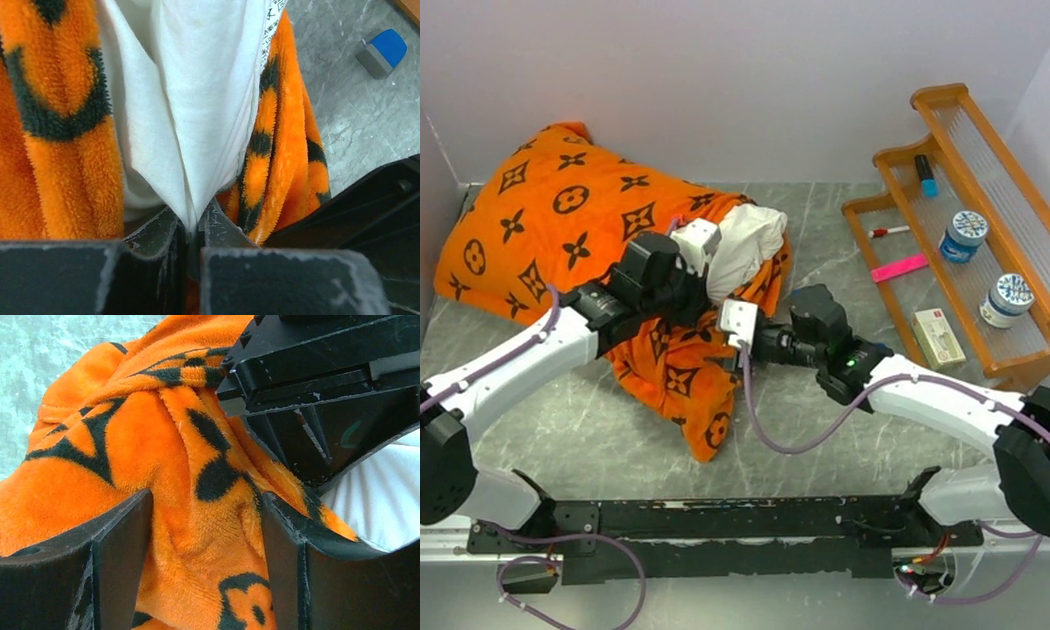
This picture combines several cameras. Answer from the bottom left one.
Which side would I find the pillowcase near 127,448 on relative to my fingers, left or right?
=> Left.
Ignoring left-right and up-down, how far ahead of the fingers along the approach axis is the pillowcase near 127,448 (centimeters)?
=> 1.5 centimeters.
